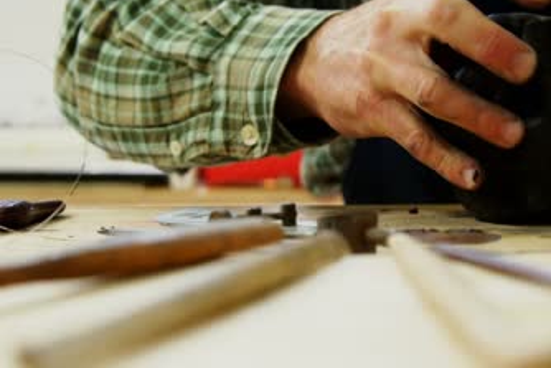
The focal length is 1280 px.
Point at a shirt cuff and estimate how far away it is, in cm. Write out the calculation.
Location: (258, 80)
Opposite edges: (235, 157), (279, 7)
Span in the image = √((279 − 235)² + (157 − 7)²) = 156 px
True span ≈ 10.5 cm
Depth = focal length × true span / span in the image = 1280 × 10.5 / 156 = 86.2 cm
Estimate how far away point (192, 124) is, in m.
0.90
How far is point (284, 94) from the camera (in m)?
0.85
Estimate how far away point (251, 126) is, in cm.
86.5
